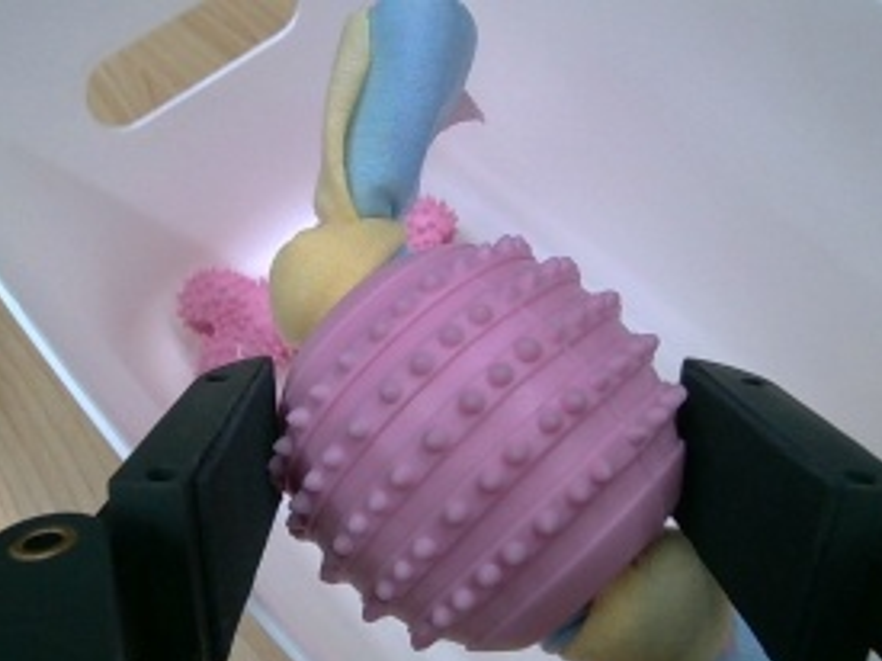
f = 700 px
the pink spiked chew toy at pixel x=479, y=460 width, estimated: 2 in.
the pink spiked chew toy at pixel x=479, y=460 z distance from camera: 3 in.
